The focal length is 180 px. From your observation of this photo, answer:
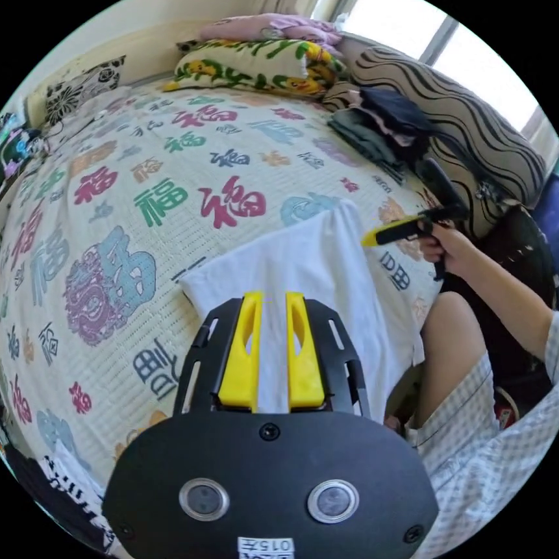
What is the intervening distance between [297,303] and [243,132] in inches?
21.71

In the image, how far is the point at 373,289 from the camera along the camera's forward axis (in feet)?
1.02

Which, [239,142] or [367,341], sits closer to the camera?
[367,341]

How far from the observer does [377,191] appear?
0.45 m

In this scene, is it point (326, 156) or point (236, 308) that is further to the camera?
point (326, 156)

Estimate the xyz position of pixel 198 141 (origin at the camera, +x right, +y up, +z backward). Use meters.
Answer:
(-0.205, 0.363, -0.368)

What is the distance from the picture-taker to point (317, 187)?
0.38 metres

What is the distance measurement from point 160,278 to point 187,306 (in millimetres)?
63

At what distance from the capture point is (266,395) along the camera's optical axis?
21.4cm

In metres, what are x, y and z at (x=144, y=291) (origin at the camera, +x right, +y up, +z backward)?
(-0.200, -0.015, -0.225)

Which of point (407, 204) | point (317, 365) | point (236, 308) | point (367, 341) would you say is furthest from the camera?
point (407, 204)

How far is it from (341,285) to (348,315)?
2.00 inches

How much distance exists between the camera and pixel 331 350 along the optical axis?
0.256 feet

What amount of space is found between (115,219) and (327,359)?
404 millimetres

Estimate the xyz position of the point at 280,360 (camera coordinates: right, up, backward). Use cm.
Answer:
(0.2, -10.9, -23.3)

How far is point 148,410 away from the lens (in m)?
0.17

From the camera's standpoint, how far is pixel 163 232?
264 mm

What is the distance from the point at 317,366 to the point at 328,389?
0.01 metres

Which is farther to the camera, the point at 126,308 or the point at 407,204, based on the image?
the point at 407,204

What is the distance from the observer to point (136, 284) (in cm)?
22.5

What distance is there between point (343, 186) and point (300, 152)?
152 mm

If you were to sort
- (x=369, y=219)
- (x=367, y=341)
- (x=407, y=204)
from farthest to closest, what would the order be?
(x=407, y=204) > (x=369, y=219) > (x=367, y=341)

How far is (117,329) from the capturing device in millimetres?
196
